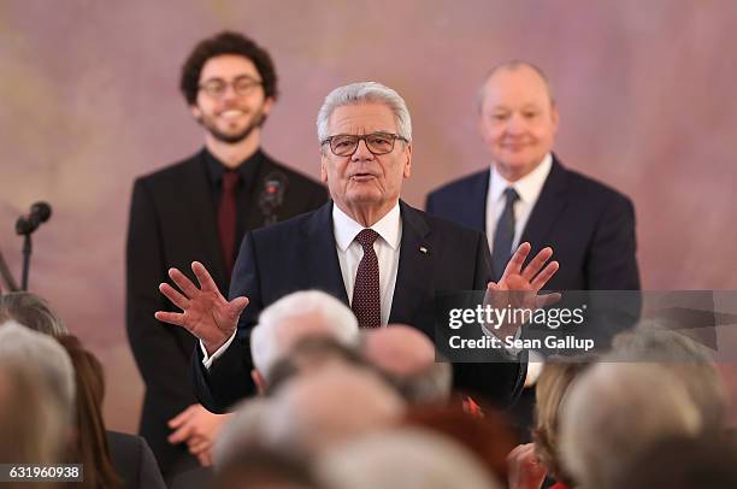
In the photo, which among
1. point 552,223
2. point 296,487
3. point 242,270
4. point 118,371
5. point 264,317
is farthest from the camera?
point 118,371

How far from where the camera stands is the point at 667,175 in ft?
47.3

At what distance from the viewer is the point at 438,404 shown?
13.6ft

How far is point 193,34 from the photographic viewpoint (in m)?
14.5

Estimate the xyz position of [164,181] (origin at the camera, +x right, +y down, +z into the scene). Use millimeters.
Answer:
(-801, -248, 11383)

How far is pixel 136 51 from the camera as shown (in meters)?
14.5

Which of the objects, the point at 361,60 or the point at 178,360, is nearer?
the point at 178,360

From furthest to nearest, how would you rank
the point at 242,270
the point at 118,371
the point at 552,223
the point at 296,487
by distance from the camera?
1. the point at 118,371
2. the point at 552,223
3. the point at 242,270
4. the point at 296,487

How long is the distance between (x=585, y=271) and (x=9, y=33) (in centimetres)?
482

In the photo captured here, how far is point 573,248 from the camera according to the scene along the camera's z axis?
10.3m

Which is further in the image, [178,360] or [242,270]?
[178,360]

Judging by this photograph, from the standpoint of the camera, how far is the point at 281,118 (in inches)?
578

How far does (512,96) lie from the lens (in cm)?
1122

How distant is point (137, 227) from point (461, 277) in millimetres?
4282

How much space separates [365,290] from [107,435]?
113 cm

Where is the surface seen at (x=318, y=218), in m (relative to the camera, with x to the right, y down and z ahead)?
(-0.12, -0.06, 7.17)

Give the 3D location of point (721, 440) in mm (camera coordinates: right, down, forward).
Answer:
(477, 264, 3914)

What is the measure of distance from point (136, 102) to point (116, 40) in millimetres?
328

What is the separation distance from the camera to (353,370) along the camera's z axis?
12.7 feet

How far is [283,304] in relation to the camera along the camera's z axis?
4.72 m

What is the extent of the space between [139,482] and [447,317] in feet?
2.53

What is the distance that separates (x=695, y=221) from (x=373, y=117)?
7539mm

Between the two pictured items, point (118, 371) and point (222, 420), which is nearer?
point (222, 420)
